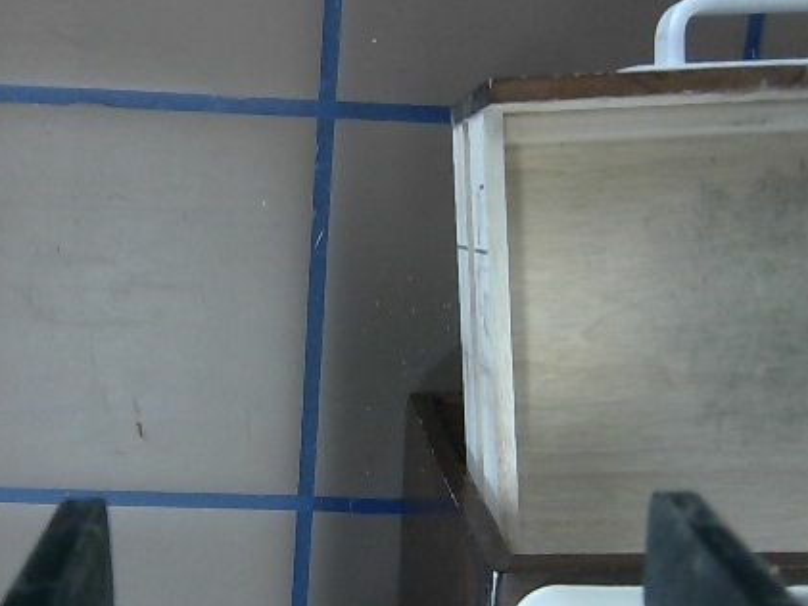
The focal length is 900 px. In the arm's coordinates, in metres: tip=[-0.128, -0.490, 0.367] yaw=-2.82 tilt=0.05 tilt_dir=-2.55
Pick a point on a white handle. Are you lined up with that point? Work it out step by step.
White handle: at (745, 0)
Spot straight below the gripper: (315, 232)
Gap right in the image ≈ 0.174 m
Gap up in the image ≈ 0.110 m
Image right, in the arm's axes = (cos(yaw), sin(yaw)) = (cos(-2.82), sin(-2.82)) = (-0.949, -0.316)
Image up, in the arm's axes = (-sin(yaw), cos(yaw)) = (0.316, -0.949)
Move = gap right × image right + gap up × image up = 0.174 × (-0.949, -0.316) + 0.110 × (0.316, -0.949) = (-0.130, -0.159) m
Target = tip + move = (-0.128, -0.490) + (-0.130, -0.159) = (-0.258, -0.649) m
Distance to move = √((-0.130)² + (-0.159)²) = 0.205 m
Lined up (within 0.02 m)? 0.205 ≥ 0.02, so no
